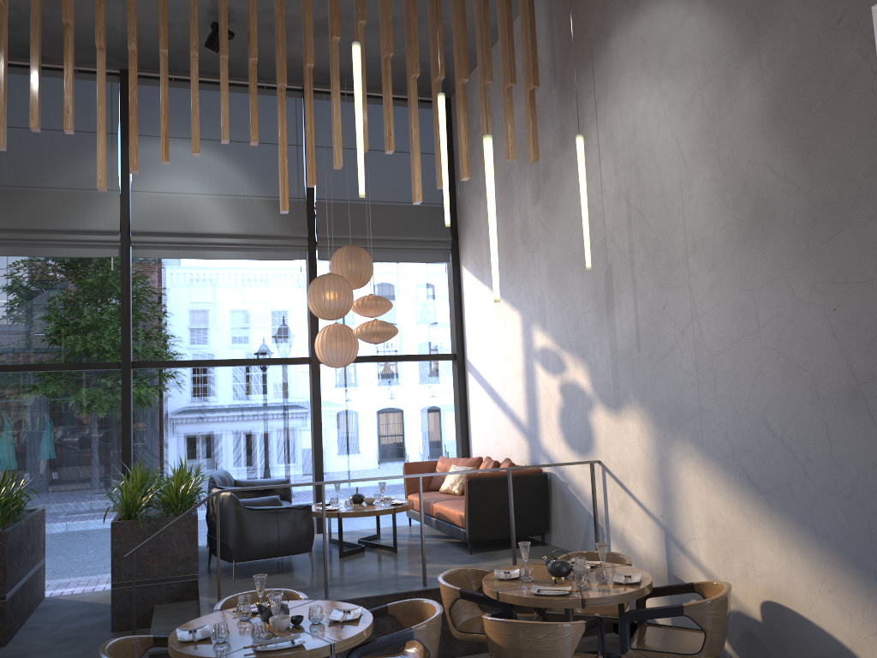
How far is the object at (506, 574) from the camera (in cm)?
507.8
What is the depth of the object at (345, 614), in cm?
426.1
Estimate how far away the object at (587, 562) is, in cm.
532.5
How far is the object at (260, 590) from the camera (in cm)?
441.7
